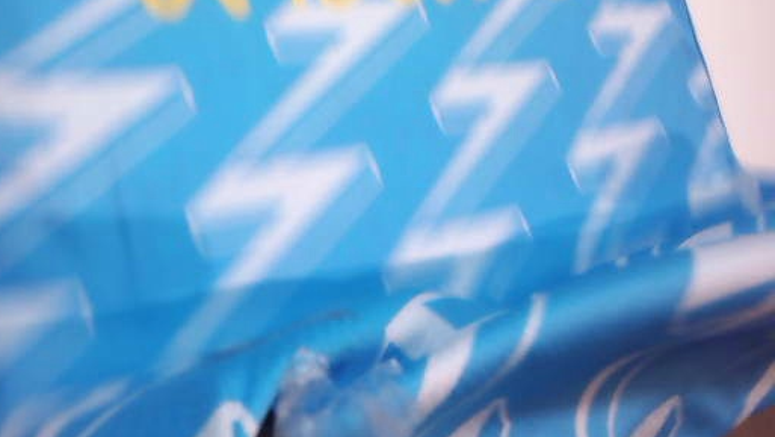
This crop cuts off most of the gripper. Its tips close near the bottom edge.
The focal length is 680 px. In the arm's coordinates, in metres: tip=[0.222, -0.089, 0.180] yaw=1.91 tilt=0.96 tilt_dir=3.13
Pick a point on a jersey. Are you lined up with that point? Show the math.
Jersey: pixel (307, 91)
Going straight down, the gripper lands at: (57, 417)
Gap right in the image ≈ 0.088 m
Gap up in the image ≈ 0.141 m
Image right, in the arm's axes = (cos(yaw), sin(yaw)) = (cos(1.91), sin(1.91)) = (-0.333, 0.943)
Image up, in the arm's axes = (-sin(yaw), cos(yaw)) = (-0.943, -0.333)
Move = gap right × image right + gap up × image up = 0.088 × (-0.333, 0.943) + 0.141 × (-0.943, -0.333) = (-0.162, 0.036) m
New position = tip + move = (0.222, -0.089) + (-0.162, 0.036) = (0.060, -0.053) m
Length of the move = √((-0.162)² + 0.036²) = 0.166 m
Lined up (within 0.02 m)? 0.166 ≥ 0.02, so no
